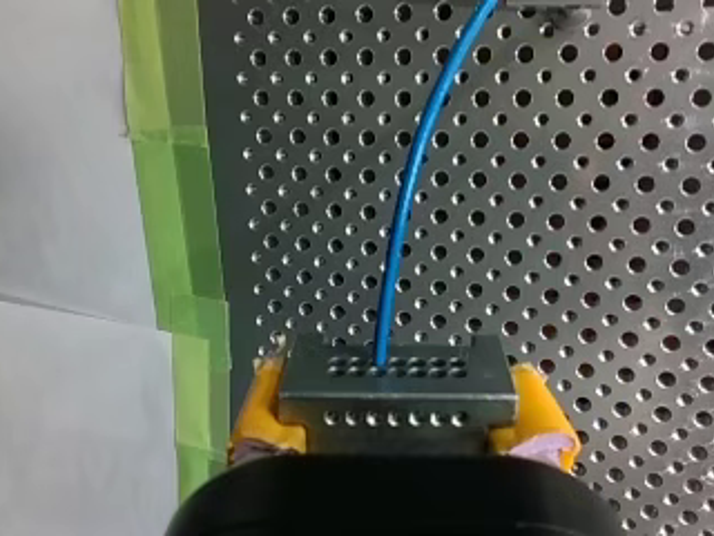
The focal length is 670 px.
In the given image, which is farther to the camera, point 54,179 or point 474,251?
point 54,179

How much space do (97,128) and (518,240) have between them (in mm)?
256

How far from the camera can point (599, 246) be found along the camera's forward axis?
334 mm

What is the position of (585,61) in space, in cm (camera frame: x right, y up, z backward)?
(10.7, 9.7, -31.3)

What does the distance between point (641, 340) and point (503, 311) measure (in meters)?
0.072

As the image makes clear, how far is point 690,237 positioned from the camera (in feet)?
1.047

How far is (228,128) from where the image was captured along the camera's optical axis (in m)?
0.382

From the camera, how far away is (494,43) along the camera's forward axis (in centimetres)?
32.4

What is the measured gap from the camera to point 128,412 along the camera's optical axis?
47.1cm

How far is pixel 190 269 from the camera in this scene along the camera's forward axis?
0.417 m

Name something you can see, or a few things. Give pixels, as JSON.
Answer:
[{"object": "blue cable", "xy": [404, 197]}, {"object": "connector", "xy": [393, 378]}]

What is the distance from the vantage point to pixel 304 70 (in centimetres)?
35.9

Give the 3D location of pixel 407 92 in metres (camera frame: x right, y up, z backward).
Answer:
(0.026, 0.090, -0.347)

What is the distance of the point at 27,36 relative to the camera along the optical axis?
41.0cm

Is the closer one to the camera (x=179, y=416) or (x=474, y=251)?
(x=474, y=251)

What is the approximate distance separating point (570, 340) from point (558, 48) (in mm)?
147

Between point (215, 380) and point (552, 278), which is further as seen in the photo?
point (215, 380)

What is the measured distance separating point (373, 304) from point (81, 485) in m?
0.292
